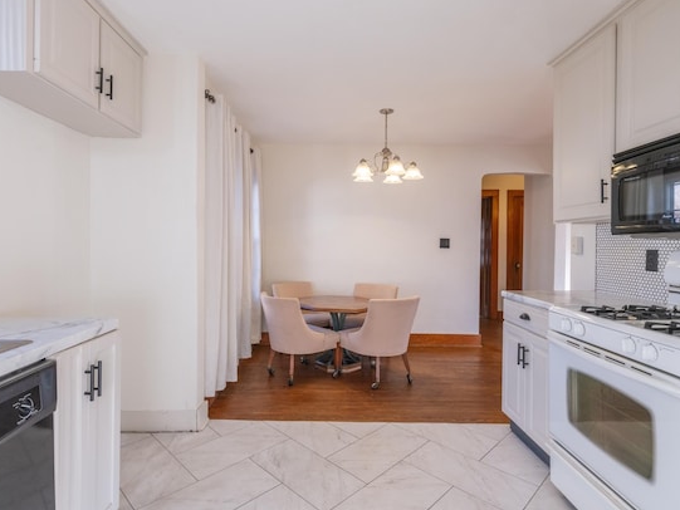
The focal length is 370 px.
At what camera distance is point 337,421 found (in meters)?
2.60

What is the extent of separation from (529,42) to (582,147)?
2.28 ft

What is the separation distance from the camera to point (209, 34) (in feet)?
6.90

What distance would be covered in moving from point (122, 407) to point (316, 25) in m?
2.58

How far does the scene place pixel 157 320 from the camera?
91.8 inches

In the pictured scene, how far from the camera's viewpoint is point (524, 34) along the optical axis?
2153mm

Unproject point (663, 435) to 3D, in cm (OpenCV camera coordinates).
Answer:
(104, 58, 126)

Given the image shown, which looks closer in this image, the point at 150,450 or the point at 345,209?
the point at 150,450

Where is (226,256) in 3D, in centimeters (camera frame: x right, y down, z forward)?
(-94, 1, 305)

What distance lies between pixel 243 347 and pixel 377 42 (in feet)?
9.99

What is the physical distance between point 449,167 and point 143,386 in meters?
3.98

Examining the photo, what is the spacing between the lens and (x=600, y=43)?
6.76 feet

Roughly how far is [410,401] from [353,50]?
256 centimetres

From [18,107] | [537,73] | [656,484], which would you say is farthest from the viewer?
[537,73]

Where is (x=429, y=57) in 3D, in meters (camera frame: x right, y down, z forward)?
(0.56, -1.26, 2.38)

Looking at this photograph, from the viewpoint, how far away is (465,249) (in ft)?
15.4

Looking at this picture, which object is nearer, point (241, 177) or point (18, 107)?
point (18, 107)

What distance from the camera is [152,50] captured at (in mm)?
2279

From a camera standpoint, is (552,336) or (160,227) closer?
(552,336)

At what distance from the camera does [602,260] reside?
245 cm

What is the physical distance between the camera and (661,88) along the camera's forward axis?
1711mm

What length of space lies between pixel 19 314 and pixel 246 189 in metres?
2.28

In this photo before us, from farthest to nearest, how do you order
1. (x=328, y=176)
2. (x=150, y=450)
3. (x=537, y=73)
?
(x=328, y=176), (x=537, y=73), (x=150, y=450)
